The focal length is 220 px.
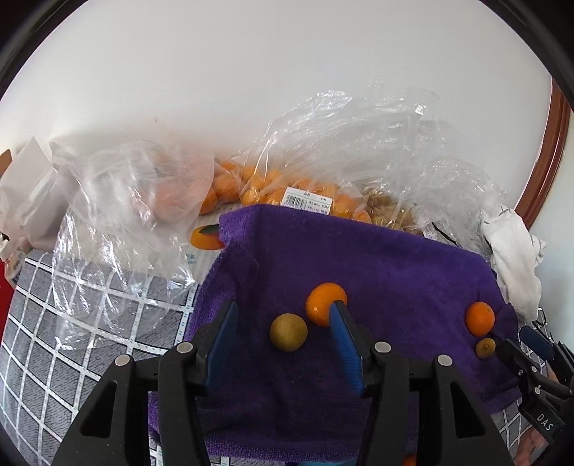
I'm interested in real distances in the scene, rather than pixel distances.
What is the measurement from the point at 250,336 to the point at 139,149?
227mm

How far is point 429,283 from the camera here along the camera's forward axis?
21.8 cm

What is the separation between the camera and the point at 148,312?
15.0 centimetres

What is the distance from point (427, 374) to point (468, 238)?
0.372m

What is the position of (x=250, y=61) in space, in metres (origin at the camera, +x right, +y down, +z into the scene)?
(-0.045, -0.254, 0.216)

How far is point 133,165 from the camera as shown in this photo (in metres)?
0.182

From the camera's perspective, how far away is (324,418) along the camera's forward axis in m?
0.115

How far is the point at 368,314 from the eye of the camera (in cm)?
18.1

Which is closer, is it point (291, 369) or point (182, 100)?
point (291, 369)

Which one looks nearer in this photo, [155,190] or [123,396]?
[123,396]

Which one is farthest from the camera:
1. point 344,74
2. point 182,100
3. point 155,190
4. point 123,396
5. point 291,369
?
point 182,100

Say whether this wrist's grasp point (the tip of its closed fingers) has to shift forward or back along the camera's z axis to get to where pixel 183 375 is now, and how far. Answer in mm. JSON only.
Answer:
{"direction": "back", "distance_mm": 69}

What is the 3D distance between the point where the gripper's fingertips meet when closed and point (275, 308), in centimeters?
4.6

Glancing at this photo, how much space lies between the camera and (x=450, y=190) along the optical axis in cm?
27.1

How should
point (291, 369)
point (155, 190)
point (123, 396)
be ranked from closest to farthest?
point (123, 396), point (291, 369), point (155, 190)

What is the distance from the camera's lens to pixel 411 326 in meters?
0.175

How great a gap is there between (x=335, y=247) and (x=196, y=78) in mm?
300

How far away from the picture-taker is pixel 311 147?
262 mm

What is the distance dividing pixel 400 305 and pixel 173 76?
417 millimetres

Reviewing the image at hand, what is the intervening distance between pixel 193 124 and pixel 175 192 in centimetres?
15.9

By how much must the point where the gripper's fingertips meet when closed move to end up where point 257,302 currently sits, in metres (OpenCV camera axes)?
(-0.020, 0.008, 0.041)

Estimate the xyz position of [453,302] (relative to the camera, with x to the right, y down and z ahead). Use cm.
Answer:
(20.3, 6.4, 20.1)

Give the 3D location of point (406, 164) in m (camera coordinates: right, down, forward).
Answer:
(0.183, -0.126, 0.274)

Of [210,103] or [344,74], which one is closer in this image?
[344,74]

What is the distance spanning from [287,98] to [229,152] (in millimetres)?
116

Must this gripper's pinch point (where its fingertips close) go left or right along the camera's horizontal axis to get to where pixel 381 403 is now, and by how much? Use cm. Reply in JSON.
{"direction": "right", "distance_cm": 2.9}

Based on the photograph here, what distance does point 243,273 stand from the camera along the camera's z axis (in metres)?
0.159
